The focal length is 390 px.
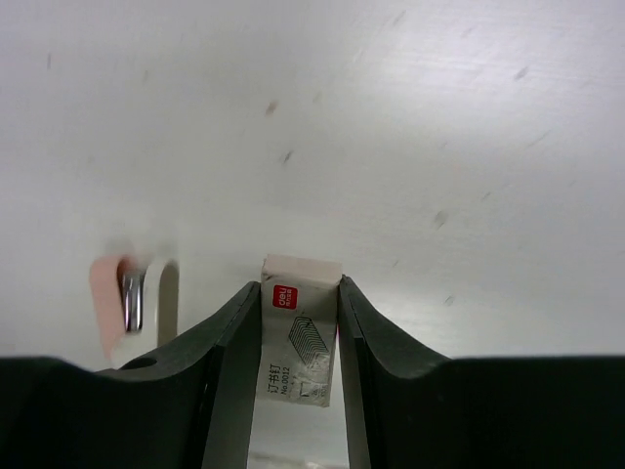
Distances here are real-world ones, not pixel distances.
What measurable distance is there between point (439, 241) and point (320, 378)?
0.109 m

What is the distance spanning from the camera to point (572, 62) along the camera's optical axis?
193 mm

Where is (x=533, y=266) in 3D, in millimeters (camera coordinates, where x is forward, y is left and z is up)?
(209, -120, -16)

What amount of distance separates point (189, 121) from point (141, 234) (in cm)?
6.9

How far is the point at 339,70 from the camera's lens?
0.199m

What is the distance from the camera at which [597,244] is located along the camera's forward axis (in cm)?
20.6

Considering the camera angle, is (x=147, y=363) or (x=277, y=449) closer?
(x=147, y=363)

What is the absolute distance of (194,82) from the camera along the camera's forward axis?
0.204 metres

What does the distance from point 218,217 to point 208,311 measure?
5.5cm

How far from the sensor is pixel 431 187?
0.206 metres

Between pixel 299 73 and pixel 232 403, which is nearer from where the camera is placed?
pixel 232 403

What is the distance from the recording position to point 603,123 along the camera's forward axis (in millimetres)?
196

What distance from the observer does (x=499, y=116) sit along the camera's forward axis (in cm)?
19.8

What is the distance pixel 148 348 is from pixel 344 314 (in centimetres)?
14.1

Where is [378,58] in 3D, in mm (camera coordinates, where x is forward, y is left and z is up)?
(197, -33, 92)

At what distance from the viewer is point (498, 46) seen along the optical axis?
7.62 inches

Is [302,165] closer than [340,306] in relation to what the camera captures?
No

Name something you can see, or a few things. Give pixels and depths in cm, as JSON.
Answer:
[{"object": "small cream box", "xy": [298, 342], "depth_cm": 13.7}]
